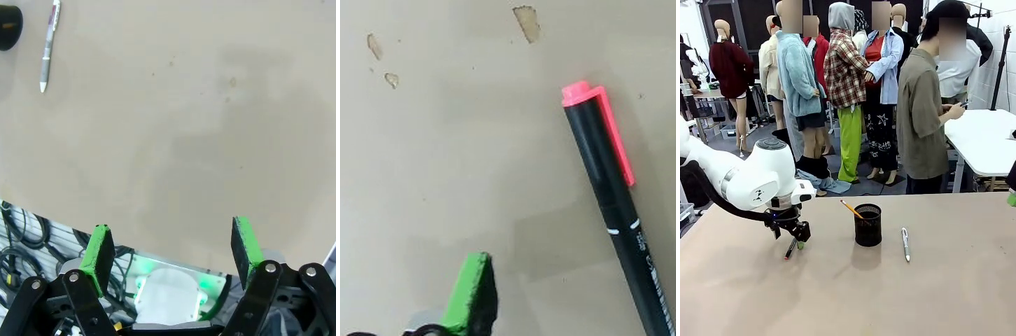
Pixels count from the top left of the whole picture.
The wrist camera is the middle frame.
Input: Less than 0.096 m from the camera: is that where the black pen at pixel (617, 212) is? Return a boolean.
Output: false
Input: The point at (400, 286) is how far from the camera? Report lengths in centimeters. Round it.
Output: approx. 19 cm
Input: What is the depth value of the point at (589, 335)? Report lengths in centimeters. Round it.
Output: approx. 16 cm
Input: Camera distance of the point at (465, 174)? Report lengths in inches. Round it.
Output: approx. 6 in
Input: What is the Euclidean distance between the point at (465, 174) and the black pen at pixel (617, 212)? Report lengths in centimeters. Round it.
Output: approx. 5 cm
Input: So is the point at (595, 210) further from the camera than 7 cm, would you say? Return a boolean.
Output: true
